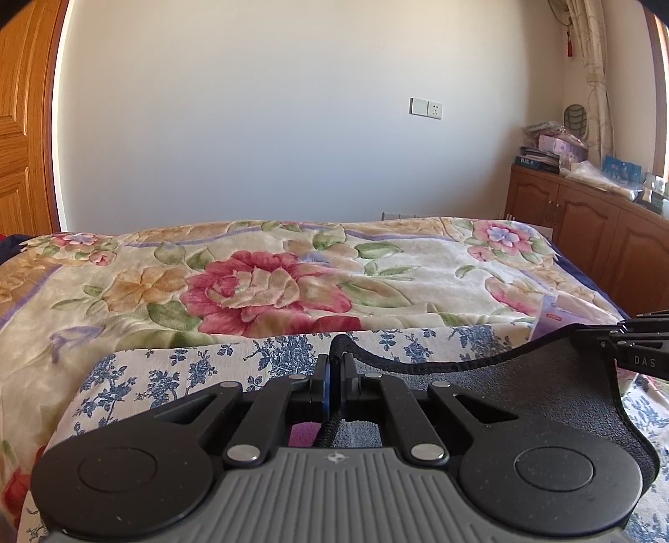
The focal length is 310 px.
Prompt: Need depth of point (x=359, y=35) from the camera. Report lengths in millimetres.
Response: 1041 mm

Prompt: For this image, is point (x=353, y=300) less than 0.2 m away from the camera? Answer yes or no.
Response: No

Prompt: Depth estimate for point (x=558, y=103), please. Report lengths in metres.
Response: 1.266 m

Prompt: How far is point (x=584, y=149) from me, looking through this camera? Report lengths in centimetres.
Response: 107.9 cm

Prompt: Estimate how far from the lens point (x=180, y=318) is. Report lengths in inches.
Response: 14.7 in

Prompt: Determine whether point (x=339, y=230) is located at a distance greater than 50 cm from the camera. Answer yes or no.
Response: Yes

